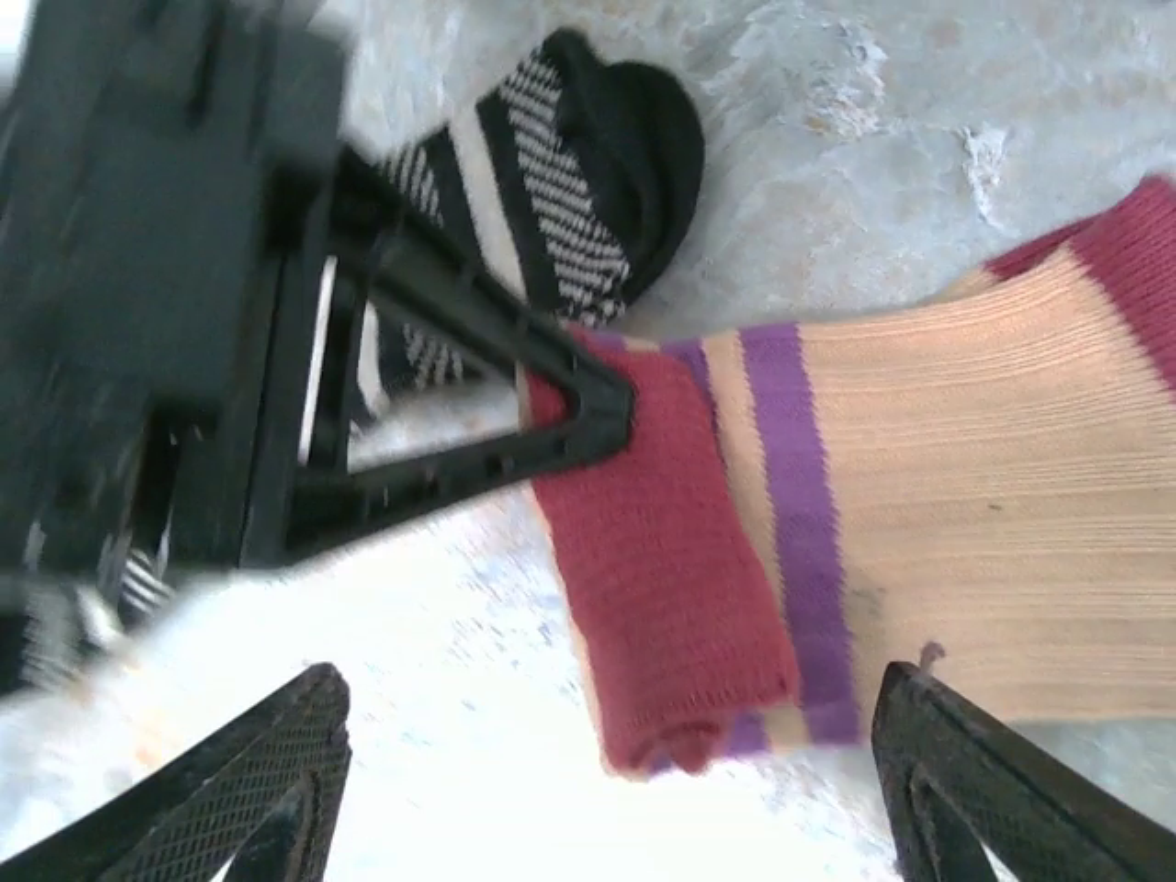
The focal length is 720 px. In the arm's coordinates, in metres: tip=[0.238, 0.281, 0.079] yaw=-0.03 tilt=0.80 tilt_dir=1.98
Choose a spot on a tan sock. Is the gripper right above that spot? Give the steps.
Tan sock: pixel (972, 497)
Where the gripper would land: (692, 685)
Gap right in the image ≈ 0.051 m
Gap up in the image ≈ 0.035 m
Image right, in the arm's axes = (cos(yaw), sin(yaw)) = (cos(-0.03), sin(-0.03)) = (1.000, -0.030)
Image up, in the arm's axes = (-sin(yaw), cos(yaw)) = (0.030, 1.000)
Move = gap right × image right + gap up × image up = 0.051 × (1.000, -0.030) + 0.035 × (0.030, 1.000) = (0.052, 0.033) m
Target = tip + move = (0.238, 0.281) + (0.052, 0.033) = (0.290, 0.314) m
Distance to move = √(0.052² + 0.033²) = 0.062 m
Lined up (within 0.02 m)? 0.062 ≥ 0.02, so no
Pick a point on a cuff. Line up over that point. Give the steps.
Cuff: pixel (653, 554)
Where the gripper would land: (692, 685)
Gap right in the image ≈ -0.008 m
Gap up in the image ≈ 0.024 m
Image right, in the arm's axes = (cos(yaw), sin(yaw)) = (cos(-0.03), sin(-0.03)) = (1.000, -0.030)
Image up, in the arm's axes = (-sin(yaw), cos(yaw)) = (0.030, 1.000)
Move = gap right × image right + gap up × image up = -0.008 × (1.000, -0.030) + 0.024 × (0.030, 1.000) = (-0.007, 0.024) m
Target = tip + move = (0.238, 0.281) + (-0.007, 0.024) = (0.231, 0.305) m
Distance to move = √((-0.007)² + 0.024²) = 0.025 m
Lined up to begin with (within 0.02 m)? 0.025 ≥ 0.02, so no
